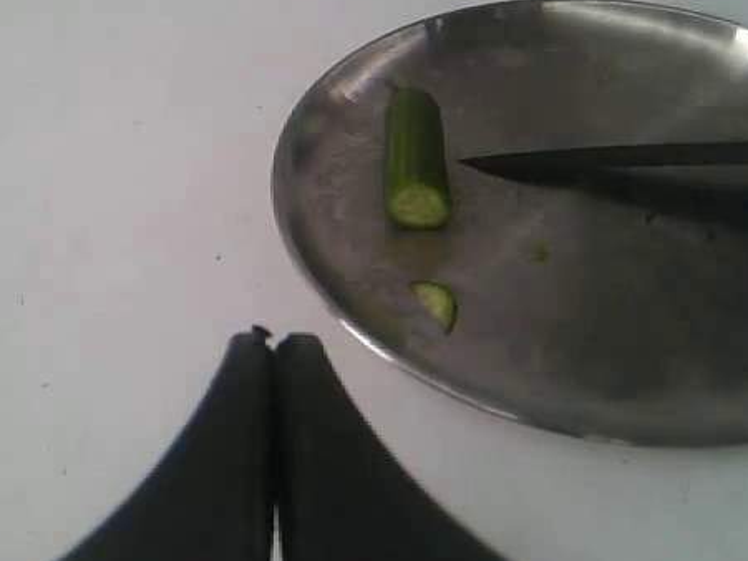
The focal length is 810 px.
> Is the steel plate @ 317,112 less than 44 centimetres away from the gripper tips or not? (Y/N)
Y
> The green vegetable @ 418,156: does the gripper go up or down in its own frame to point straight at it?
down
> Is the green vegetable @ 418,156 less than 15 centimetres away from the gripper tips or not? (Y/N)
N
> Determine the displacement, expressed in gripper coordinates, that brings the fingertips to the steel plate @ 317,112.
2.5 centimetres right, 3.7 centimetres down, 27.6 centimetres forward
